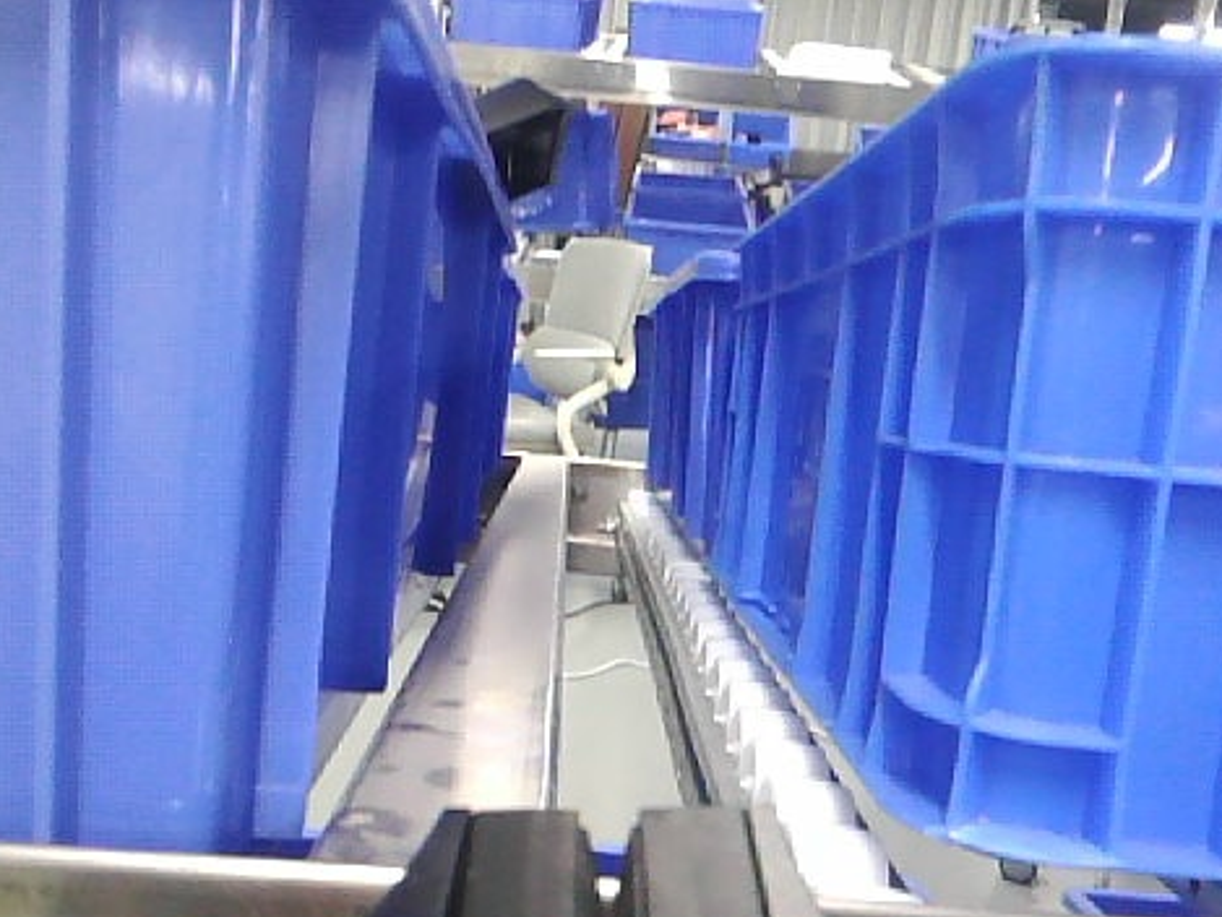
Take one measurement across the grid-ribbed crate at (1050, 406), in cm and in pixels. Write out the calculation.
True size ≈ 15.5 cm
Opposite edges: (1050, 40), (1050, 863)
Apparent size = 863 - 40 = 823 px
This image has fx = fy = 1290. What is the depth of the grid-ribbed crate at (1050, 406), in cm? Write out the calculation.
Depth = focal length * true size / apparent size = 1290 * 15.5 / 823 = 24.3 cm
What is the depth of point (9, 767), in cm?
21.1
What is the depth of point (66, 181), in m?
0.199
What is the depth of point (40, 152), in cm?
19.8
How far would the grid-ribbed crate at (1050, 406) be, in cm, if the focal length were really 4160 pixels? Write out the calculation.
Depth = focal length * true size / apparent size = 4160 * 15.5 / 823 = 78.3 cm
